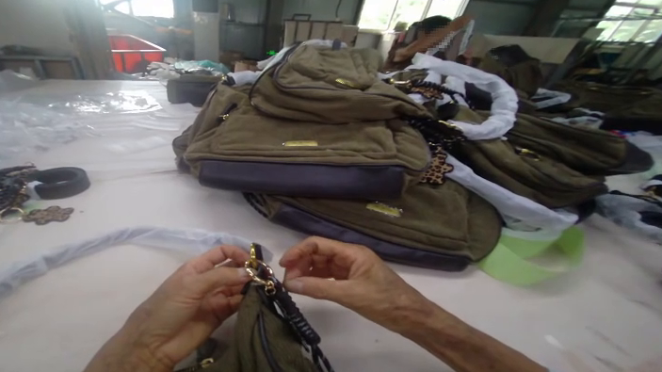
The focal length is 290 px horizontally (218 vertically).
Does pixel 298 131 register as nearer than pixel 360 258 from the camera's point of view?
No

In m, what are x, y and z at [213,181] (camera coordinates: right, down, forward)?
(-0.155, -0.007, 0.368)

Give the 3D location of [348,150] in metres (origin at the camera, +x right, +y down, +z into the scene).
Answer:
(0.019, -0.059, 0.383)

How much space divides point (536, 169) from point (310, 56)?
15.07 inches

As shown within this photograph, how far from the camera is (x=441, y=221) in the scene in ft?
1.403

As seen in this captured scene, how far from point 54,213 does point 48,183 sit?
9.3 cm

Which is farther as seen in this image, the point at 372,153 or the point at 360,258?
the point at 372,153

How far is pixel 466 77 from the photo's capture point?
57.3cm

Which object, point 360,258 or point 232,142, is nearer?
point 360,258

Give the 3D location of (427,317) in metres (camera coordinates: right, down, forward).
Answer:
(0.068, 0.129, 0.251)

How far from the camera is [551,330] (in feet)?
1.296

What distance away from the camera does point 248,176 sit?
14.52 inches

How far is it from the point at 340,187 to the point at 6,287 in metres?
0.398

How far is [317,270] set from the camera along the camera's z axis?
30.3 centimetres

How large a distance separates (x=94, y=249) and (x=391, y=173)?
39.0 centimetres

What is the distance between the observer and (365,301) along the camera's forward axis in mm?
243

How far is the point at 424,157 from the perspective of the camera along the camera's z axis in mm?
402

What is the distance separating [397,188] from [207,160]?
24.2 centimetres

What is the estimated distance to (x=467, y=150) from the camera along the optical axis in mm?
497

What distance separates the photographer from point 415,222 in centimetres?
41.9

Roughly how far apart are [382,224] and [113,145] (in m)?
0.632
